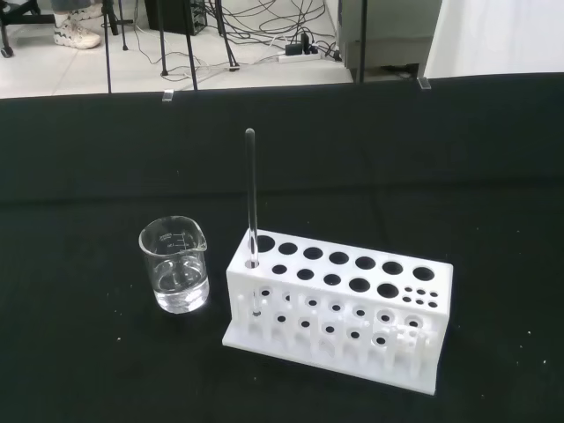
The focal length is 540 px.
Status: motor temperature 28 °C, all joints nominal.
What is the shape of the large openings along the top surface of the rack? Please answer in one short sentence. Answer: The large openings are round.
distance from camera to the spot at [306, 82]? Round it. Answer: approx. 106 inches
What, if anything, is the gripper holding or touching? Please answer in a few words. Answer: Nothing; no gripper is visible.
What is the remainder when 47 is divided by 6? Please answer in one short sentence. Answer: The remainder is 5.
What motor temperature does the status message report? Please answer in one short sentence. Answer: The reported motor temperature is 28 °C.
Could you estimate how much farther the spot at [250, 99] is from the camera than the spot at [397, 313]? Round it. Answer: approx. 20 inches
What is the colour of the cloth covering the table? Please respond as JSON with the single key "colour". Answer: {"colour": "black"}
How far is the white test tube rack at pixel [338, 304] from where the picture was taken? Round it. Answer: approx. 22 inches
